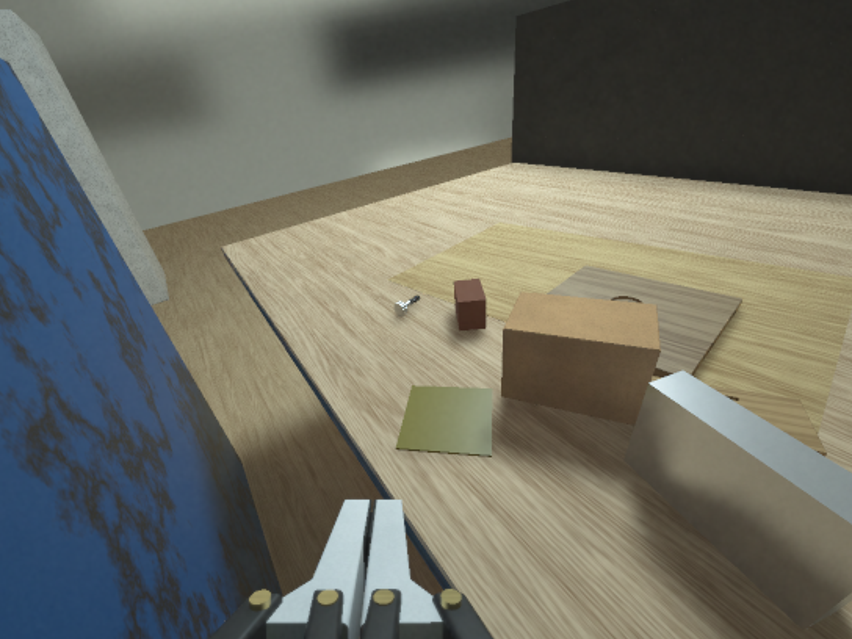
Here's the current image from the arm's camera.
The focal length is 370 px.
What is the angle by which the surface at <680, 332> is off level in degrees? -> 0°
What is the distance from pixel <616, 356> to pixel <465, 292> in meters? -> 0.20 meters
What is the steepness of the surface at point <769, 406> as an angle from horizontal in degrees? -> 0°
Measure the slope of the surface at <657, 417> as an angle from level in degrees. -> 90°
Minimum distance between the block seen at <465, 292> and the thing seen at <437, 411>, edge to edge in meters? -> 0.10 meters
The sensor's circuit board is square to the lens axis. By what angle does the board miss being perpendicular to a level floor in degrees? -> 31°
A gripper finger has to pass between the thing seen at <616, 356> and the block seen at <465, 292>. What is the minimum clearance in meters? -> 0.06 meters
